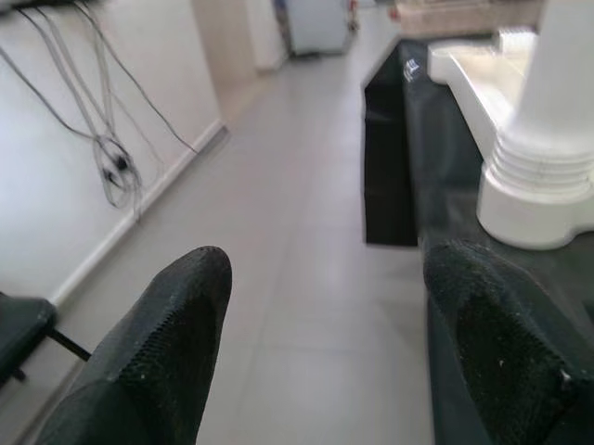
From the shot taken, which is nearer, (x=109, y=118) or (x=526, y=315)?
(x=526, y=315)

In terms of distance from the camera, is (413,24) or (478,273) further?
(413,24)

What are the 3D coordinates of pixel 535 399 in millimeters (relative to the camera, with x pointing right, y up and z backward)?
(37, -29, -60)

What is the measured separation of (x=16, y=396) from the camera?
88.4 cm

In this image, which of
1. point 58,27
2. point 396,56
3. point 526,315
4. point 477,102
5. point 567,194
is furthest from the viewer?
point 58,27

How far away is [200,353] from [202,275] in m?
0.016

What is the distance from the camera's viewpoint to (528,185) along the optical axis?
0.264 m

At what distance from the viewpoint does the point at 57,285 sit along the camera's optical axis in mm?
1100

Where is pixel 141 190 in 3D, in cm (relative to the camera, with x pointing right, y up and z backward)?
(-62.0, 10.5, -147.0)

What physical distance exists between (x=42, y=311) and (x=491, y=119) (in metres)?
0.852

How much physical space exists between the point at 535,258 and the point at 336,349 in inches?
28.27

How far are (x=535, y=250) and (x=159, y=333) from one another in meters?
0.296

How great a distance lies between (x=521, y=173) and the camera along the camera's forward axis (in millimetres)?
263

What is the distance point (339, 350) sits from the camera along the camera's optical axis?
92.1 cm

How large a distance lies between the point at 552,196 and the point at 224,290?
0.257 m

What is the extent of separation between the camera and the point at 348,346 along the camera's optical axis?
3.039 feet

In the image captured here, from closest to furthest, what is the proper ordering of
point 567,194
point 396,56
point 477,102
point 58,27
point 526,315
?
point 526,315
point 567,194
point 477,102
point 396,56
point 58,27

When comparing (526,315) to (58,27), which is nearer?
(526,315)

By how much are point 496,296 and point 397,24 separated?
1078mm

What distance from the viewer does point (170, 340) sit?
6.5cm

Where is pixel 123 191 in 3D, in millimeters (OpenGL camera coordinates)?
(-643, 94, -1370)

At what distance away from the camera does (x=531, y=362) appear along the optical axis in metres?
0.061

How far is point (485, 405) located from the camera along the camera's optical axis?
2.86 inches
